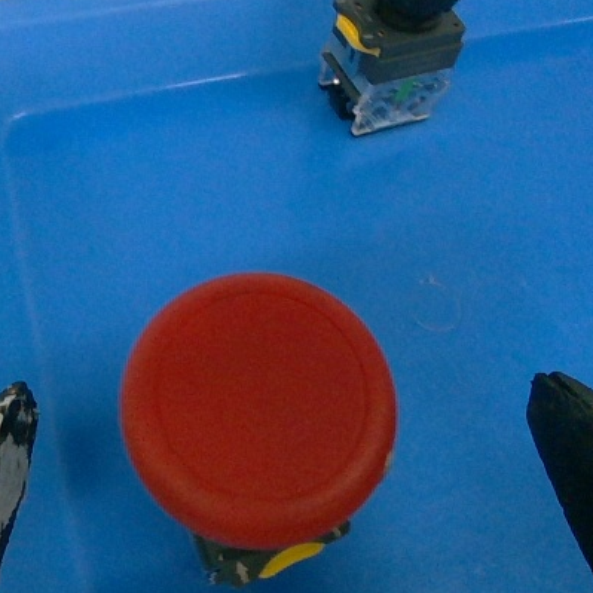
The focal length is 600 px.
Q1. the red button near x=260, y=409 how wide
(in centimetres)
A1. 3.7 centimetres, roughly.

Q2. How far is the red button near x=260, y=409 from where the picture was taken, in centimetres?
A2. Close to 8.0 centimetres.

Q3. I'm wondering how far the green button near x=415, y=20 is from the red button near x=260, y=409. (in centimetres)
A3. That's roughly 14.4 centimetres.

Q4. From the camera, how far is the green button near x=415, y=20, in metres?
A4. Somewhere near 0.177 metres.

